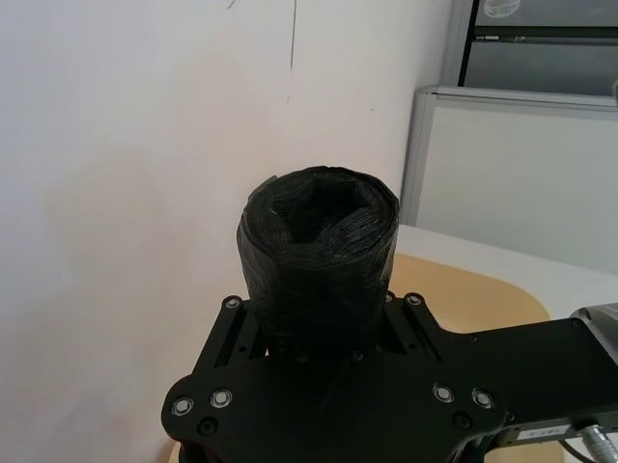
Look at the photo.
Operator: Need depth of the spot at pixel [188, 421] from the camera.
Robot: ~108 mm
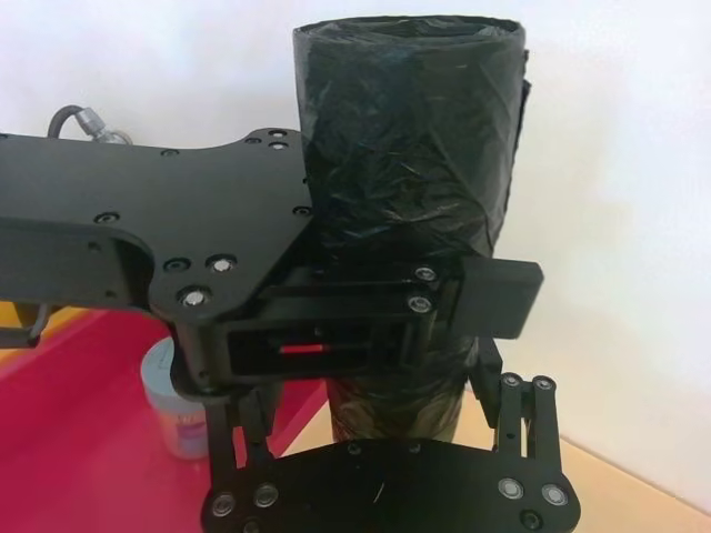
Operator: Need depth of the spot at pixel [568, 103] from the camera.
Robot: ~187 mm
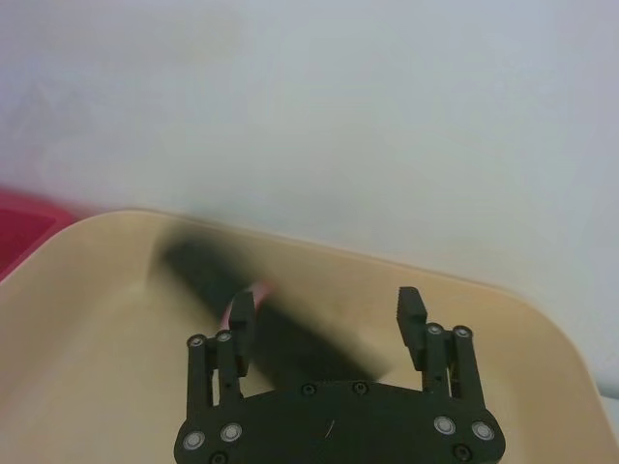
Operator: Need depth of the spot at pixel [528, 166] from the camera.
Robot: ~198 mm
